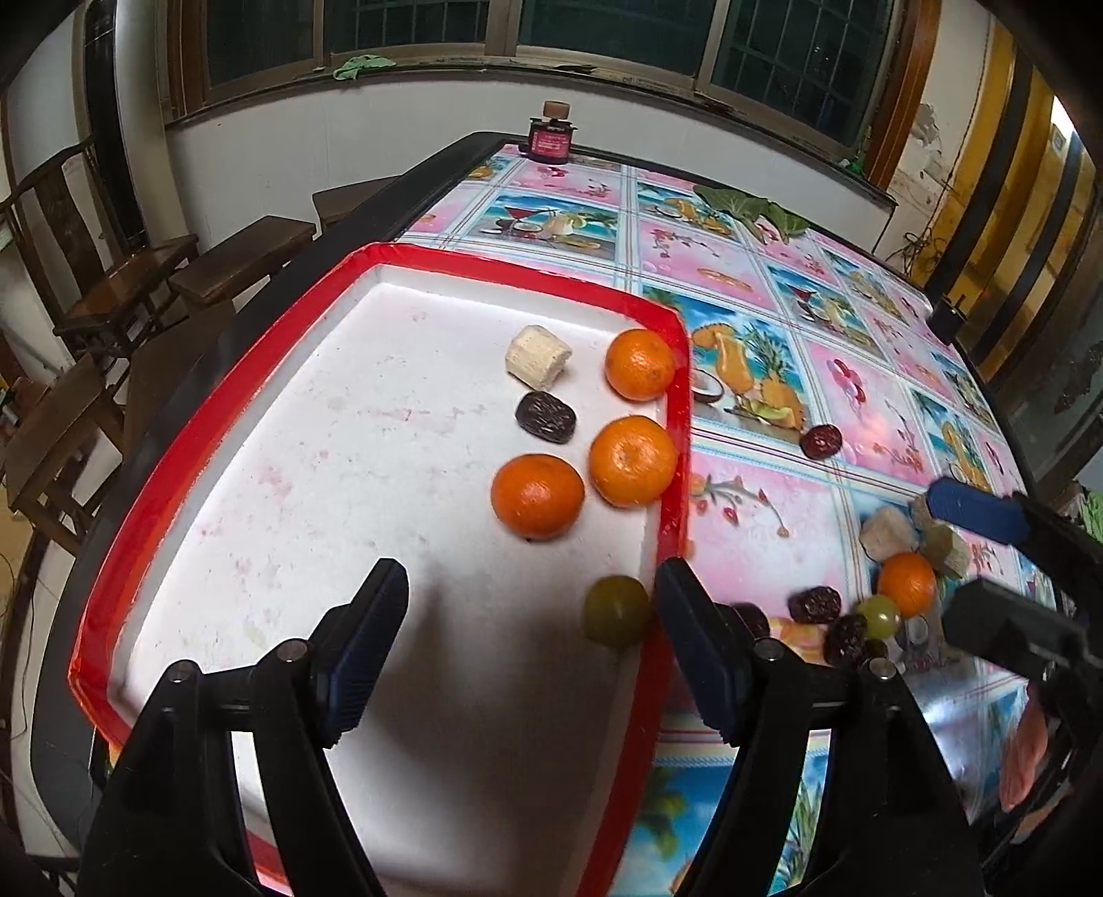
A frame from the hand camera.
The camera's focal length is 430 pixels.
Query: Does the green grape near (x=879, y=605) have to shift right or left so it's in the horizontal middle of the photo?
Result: Left.
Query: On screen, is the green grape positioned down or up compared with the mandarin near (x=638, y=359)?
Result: Down.
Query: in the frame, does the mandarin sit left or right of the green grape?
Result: Left.
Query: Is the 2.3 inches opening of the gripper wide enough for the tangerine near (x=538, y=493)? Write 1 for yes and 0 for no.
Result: 1
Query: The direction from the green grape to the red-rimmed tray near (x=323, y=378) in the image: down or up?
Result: Up.
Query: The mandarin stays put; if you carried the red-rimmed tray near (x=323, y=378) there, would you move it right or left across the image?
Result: Right.
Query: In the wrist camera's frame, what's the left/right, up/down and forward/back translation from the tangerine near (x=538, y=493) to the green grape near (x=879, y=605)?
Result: Right 6.4 inches / down 2.3 inches / back 0.2 inches.
